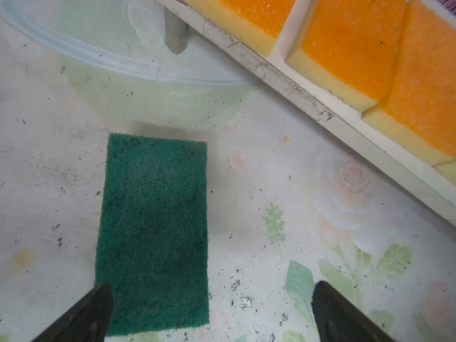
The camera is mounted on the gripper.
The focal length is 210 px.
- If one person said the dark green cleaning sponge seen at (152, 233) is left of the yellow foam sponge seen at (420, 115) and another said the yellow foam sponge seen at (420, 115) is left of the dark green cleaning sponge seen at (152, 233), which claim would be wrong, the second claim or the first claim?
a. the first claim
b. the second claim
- b.
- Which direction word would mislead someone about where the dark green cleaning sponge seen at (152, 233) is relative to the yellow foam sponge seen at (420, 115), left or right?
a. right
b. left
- a.
